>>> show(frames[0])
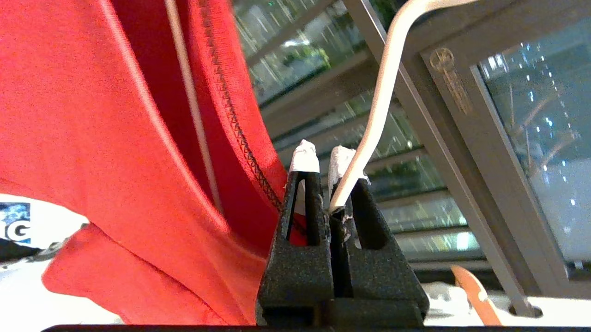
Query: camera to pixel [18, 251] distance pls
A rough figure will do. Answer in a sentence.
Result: Looking through the camera, pixel [18, 251] is about 57 cm away.
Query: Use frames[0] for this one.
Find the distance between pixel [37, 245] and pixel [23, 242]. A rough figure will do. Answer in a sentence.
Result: distance from pixel [37, 245] to pixel [23, 242] is roughly 2 cm
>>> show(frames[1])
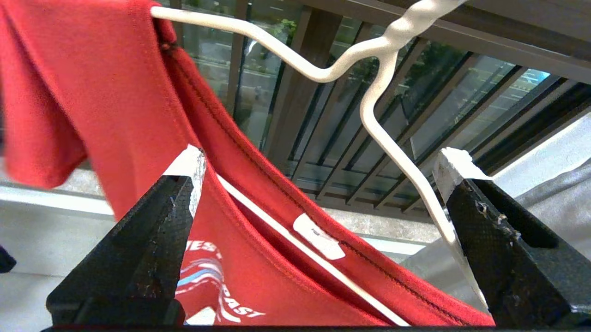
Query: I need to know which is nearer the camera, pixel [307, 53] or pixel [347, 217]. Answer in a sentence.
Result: Between pixel [347, 217] and pixel [307, 53], the nearer to the camera turns out to be pixel [307, 53].
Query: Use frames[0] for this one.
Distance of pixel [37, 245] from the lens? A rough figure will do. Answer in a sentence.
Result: The camera's distance to pixel [37, 245] comes out to 58 cm.
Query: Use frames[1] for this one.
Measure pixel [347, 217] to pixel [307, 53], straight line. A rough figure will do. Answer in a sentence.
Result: The real-world distance between pixel [347, 217] and pixel [307, 53] is approximately 76 cm.
